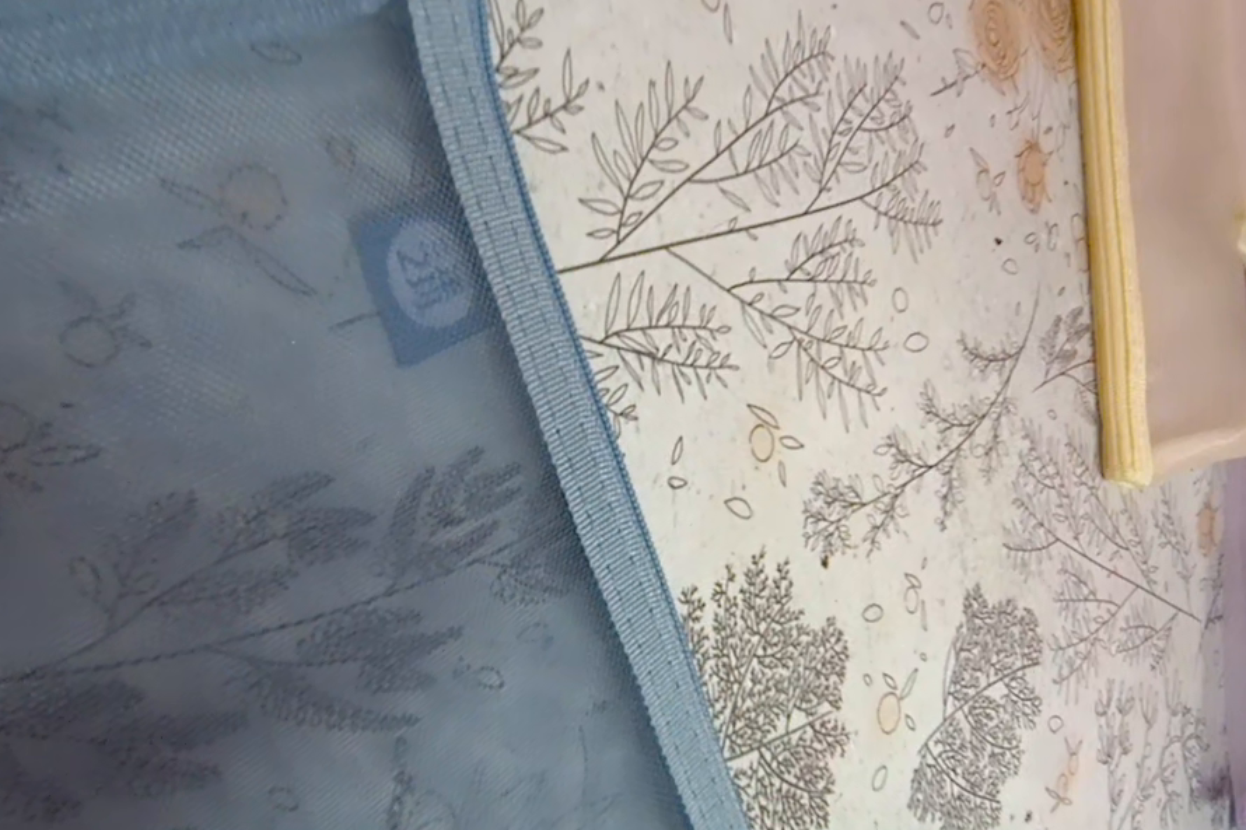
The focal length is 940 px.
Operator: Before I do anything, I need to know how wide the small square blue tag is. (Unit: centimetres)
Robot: 1.7 cm
